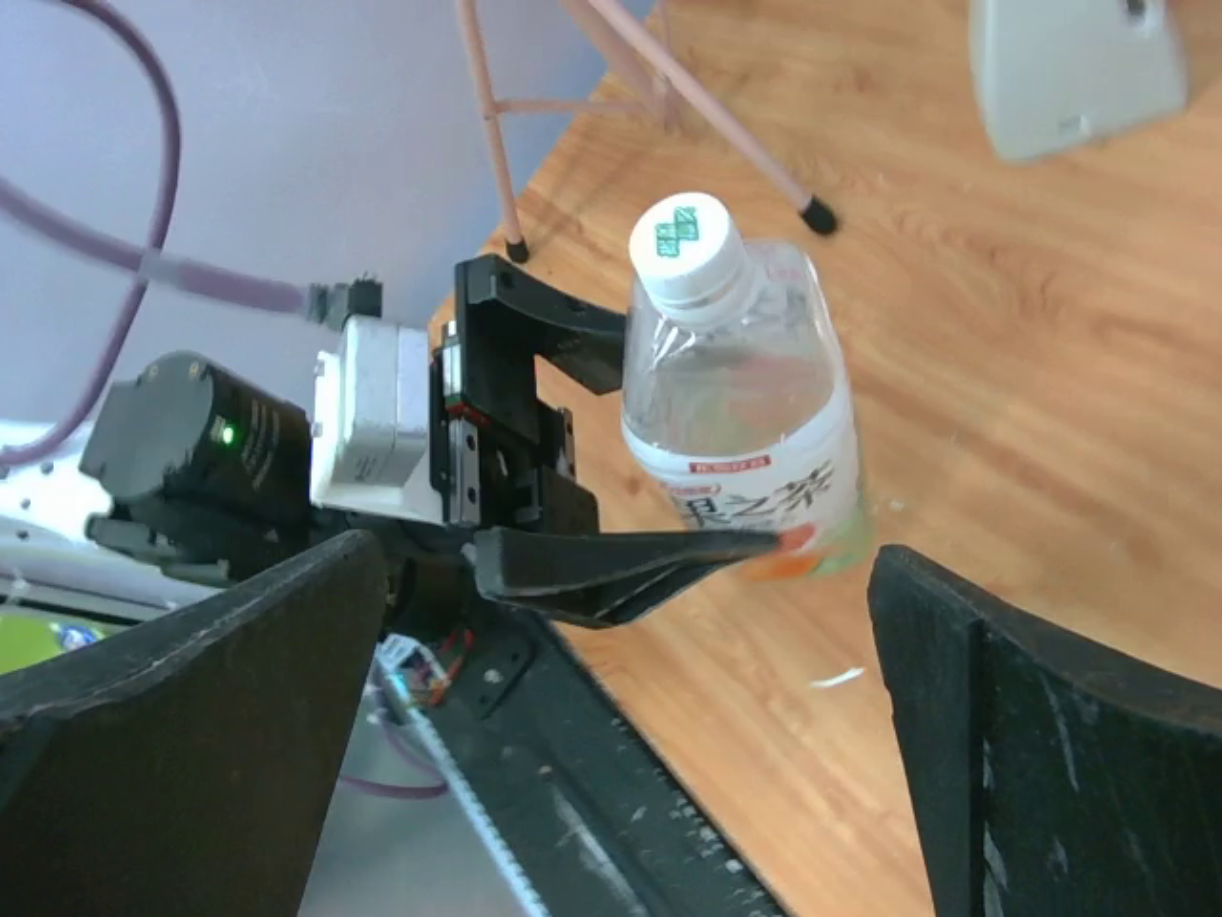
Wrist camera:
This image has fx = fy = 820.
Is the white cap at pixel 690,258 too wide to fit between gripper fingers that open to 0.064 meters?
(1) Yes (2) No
2

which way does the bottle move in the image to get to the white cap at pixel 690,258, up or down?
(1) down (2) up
2

